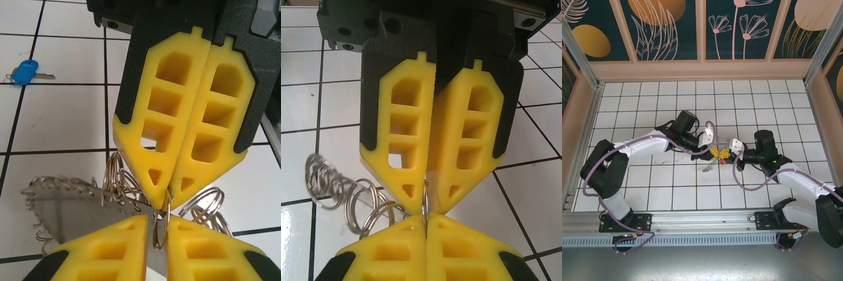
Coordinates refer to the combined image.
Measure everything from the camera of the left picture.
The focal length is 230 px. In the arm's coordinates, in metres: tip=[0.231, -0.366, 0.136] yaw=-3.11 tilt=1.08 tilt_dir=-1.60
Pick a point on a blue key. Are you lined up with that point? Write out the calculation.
Blue key: at (25, 71)
Spot straight below the gripper: (137, 266)
Gap right in the picture: about -0.152 m
Gap up in the picture: about 0.213 m
Picture right, in the arm's axes = (cos(yaw), sin(yaw)) = (cos(-3.11), sin(-3.11)) = (-1.000, -0.032)
Picture up, in the arm's axes = (-sin(yaw), cos(yaw)) = (0.032, -1.000)
Move = gap right * picture right + gap up * picture up = -0.152 * (-1.000, -0.032) + 0.213 * (0.032, -1.000) = (0.159, -0.208) m
New position = tip + move = (0.231, -0.366) + (0.159, -0.208) = (0.390, -0.574) m
Length of the move = sqrt(0.159^2 + (-0.208)^2) = 0.262 m
Lined up (within 0.02 m)? 0.262 >= 0.02, so no
